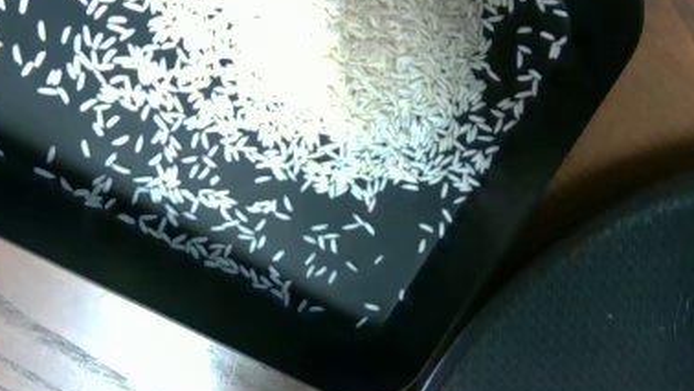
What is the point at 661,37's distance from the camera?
0.24m

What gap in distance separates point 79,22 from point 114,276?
92 millimetres

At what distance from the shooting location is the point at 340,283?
0.25 m

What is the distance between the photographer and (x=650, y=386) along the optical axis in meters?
0.27

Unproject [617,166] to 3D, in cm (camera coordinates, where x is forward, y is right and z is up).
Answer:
(25.3, 12.0, 1.3)

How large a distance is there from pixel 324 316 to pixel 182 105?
102 mm

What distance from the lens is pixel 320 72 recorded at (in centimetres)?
23.7

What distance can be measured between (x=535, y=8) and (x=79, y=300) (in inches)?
8.54

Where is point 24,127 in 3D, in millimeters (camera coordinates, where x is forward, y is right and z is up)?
(237, -118, 24)

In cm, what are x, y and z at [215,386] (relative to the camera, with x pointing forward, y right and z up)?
(26.2, -5.7, -8.4)

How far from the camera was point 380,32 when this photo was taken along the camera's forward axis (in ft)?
0.77

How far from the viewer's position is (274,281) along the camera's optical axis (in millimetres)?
252

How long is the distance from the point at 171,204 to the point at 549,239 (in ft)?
0.52

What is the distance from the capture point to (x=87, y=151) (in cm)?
23.9

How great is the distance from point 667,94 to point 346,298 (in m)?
0.17

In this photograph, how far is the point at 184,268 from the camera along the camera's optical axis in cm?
24.4

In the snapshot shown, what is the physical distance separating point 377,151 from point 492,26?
0.220 ft

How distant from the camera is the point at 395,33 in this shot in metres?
0.23
